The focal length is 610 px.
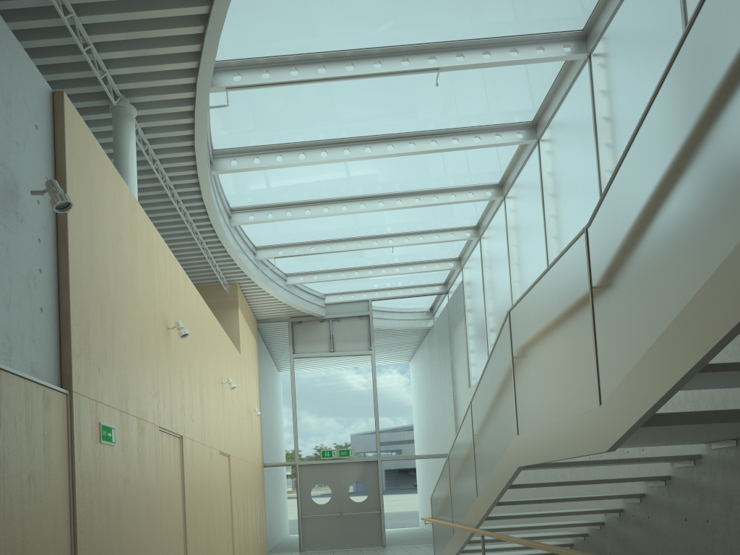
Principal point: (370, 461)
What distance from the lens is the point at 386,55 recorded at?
6.61 meters

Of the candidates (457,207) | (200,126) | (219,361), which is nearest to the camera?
(200,126)

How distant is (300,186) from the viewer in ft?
30.8

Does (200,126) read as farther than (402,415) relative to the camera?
No

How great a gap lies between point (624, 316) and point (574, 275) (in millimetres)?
696

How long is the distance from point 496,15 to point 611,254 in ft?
15.4

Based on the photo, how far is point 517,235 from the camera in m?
9.56

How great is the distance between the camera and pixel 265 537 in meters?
14.3

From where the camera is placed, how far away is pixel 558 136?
7.74 m

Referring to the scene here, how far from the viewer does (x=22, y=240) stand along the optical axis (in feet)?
11.9

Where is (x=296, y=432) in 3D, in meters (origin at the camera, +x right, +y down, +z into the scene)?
(-1.77, -0.69, 14.81)

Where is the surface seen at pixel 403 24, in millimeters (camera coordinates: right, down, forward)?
(340, -4422, 6212)

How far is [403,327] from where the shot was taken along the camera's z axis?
15.1m

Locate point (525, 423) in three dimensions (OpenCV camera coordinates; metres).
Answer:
(1.17, -0.29, 4.65)

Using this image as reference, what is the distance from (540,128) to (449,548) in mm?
5758

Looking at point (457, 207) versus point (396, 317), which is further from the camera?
point (396, 317)

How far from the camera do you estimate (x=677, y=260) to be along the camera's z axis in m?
2.53

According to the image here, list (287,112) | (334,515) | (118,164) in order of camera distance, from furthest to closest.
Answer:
1. (334,515)
2. (287,112)
3. (118,164)

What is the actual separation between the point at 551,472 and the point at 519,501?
2836 millimetres

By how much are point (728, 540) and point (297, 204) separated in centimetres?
806

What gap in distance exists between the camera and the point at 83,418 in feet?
13.8

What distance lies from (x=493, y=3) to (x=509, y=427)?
4.39 metres
